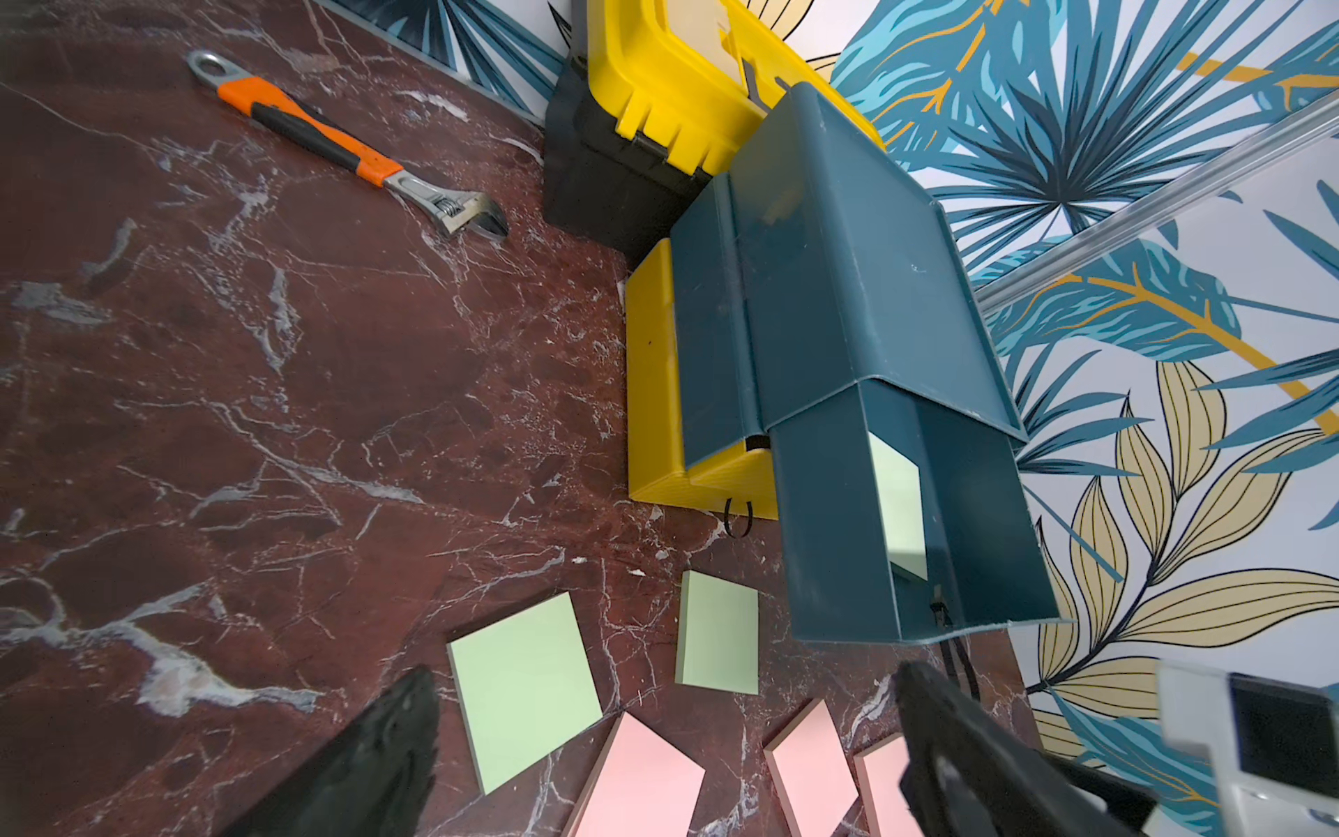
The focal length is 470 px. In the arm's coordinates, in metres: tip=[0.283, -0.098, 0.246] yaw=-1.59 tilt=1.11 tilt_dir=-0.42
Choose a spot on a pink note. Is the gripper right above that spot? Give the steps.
Pink note: at (806, 759)
Spot straight below the gripper: (409, 688)
Gap right in the picture ~ 0.308 m
Gap up in the picture ~ -0.048 m
Picture right, in the arm's axes = (cos(yaw), sin(yaw)) = (cos(-1.59), sin(-1.59)) = (-0.019, -1.000)
Picture up, in the arm's axes = (-sin(yaw), cos(yaw)) = (1.000, -0.019)
Move = gap right * picture right + gap up * picture up = 0.308 * (-0.019, -1.000) + (-0.048) * (1.000, -0.019) = (-0.054, -0.307) m
New position = tip + move = (0.283, -0.098) + (-0.054, -0.307) = (0.229, -0.405) m
Length of the move = sqrt((-0.054)**2 + (-0.307)**2) = 0.312 m
Lined up (within 0.02 m)? 0.312 >= 0.02, so no
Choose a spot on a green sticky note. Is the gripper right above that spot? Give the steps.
Green sticky note: at (518, 664)
Spot straight below the gripper: (409, 688)
Gap right in the picture ~ 0.056 m
Gap up in the picture ~ 0.013 m
Picture right, in the arm's axes = (cos(yaw), sin(yaw)) = (cos(-1.59), sin(-1.59)) = (-0.019, -1.000)
Picture up, in the arm's axes = (-sin(yaw), cos(yaw)) = (1.000, -0.019)
Move = gap right * picture right + gap up * picture up = 0.056 * (-0.019, -1.000) + 0.013 * (1.000, -0.019) = (0.012, -0.056) m
New position = tip + move = (0.283, -0.098) + (0.012, -0.056) = (0.295, -0.154) m
Length of the move = sqrt(0.012**2 + (-0.056)**2) = 0.057 m
Lined up (within 0.02 m)? 0.057 >= 0.02, so no
